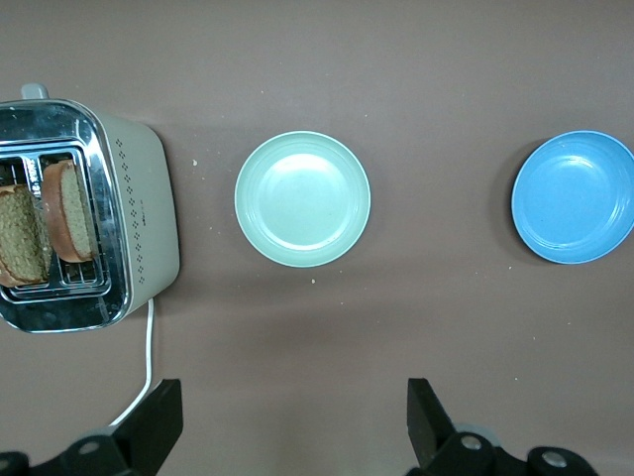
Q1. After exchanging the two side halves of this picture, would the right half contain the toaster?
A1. Yes.

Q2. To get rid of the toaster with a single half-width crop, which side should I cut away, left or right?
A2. Left.

